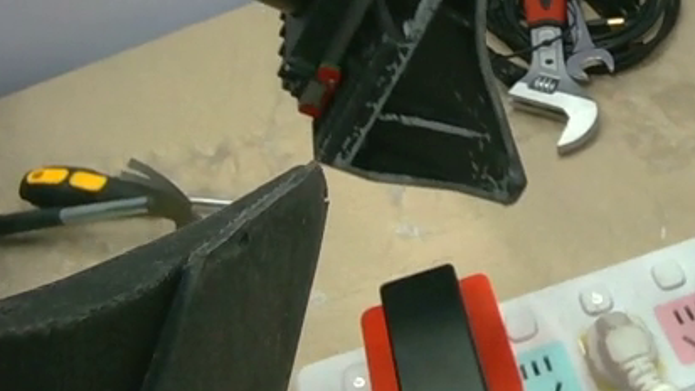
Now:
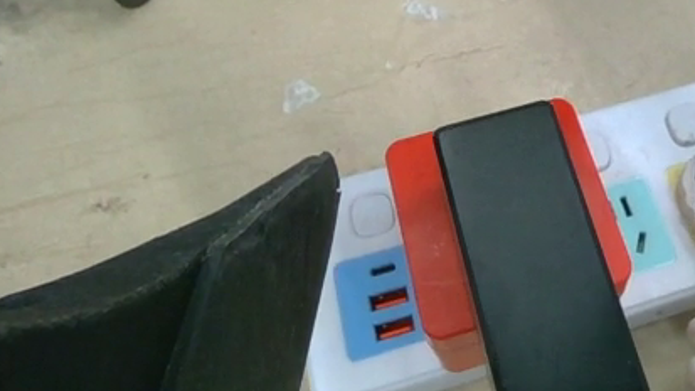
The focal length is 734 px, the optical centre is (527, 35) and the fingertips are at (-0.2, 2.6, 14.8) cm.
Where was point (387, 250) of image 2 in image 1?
out of view
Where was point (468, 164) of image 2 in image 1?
[401, 307]
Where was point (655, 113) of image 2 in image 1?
[571, 293]
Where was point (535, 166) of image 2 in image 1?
[440, 305]
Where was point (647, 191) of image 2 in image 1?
[563, 352]
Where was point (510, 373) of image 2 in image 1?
out of view
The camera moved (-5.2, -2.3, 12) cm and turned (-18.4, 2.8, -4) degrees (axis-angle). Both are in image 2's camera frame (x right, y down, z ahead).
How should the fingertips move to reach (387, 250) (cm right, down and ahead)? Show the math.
Same point in image 1: out of view, so can't triangulate
Depth ≈ 25.9 cm
Right of the camera = (x - centre x) · depth / focal length = (387 - 527) · 25.9 / 734 = -4.9 cm
Down from the camera = (y - centre y) · depth / focal length = (250 - 35) · 25.9 / 734 = 7.6 cm
From the fingertips = (right, down, depth) - fingertips = (-4.9, 7.6, 25.9) - (-0.2, 2.6, 14.8) = (-4.7, 5.0, 11.1) cm
Between the fingers? no
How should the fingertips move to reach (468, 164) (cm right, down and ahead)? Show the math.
Same point in image 1: (401, 307)
Lens distortion: small
With the camera's turn undone = (401, 307) rotated by (18.4, -2.8, 4) degrees = (362, 51)
Shift in y = 51 - 164 = -113 px
Pixels from centre = 51 - 35 = 16 px
Depth = (focal length · move down - pixels from centre · move ahead) / shift = (734 · (-2.3) - 16 · 12) / (-113) = (-1688.2 - 192) / (-113) = -1880.2 / (-113) = 16.6 cm
Right of the camera = (x - centre x) · depth / focal length = (468 - 527) · 16.6 / 734 = -1.3 cm
Down from the camera = (y - centre y) · depth / focal length = (164 - 35) · 16.6 / 734 = 2.9 cm
From the fingertips = (right, down, depth) - fingertips = (-1.3, 2.9, 16.6) - (-0.2, 2.6, 14.8) = (-1.1, 0.3, 1.8) cm
Between the fingers? maybe
